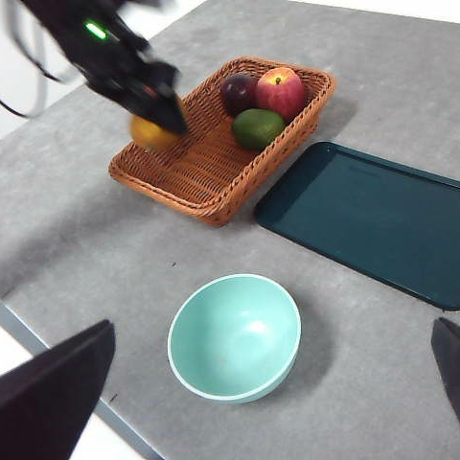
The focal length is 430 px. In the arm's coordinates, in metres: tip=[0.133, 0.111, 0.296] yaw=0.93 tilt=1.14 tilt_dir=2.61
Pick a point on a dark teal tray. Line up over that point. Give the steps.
Dark teal tray: pixel (389, 220)
Spot straight below the gripper: below the picture
Gap right in the picture ≈ 0.075 m
Gap up in the picture ≈ 0.282 m
Picture right, in the arm's axes = (cos(yaw), sin(yaw)) = (cos(0.93), sin(0.93)) = (0.598, 0.802)
Picture up, in the arm's axes = (-sin(yaw), cos(yaw)) = (-0.802, 0.598)
Move = gap right × picture right + gap up × picture up = 0.075 × (0.598, 0.802) + 0.282 × (-0.802, 0.598) = (-0.181, 0.229) m
Goal = tip + move = (0.133, 0.111) + (-0.181, 0.229) = (-0.048, 0.340) m
Distance to move = √((-0.181)² + 0.229²) = 0.292 m
Lined up to begin with (within 0.02 m)? 0.292 ≥ 0.02, so no
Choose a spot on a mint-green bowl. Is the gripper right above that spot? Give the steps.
Mint-green bowl: pixel (235, 336)
Spot straight below the gripper: below the picture
Gap right in the picture ≈ -0.099 m
Gap up in the picture ≈ 0.156 m
Picture right, in the arm's axes = (cos(yaw), sin(yaw)) = (cos(0.93), sin(0.93)) = (0.598, 0.802)
Picture up, in the arm's axes = (-sin(yaw), cos(yaw)) = (-0.802, 0.598)
Move = gap right × picture right + gap up × picture up = -0.099 × (0.598, 0.802) + 0.156 × (-0.802, 0.598) = (-0.184, 0.014) m
Goal = tip + move = (0.133, 0.111) + (-0.184, 0.014) = (-0.051, 0.125) m
Distance to move = √((-0.184)² + 0.014²) = 0.185 m
Lined up (within 0.02 m)? 0.185 ≥ 0.02, so no
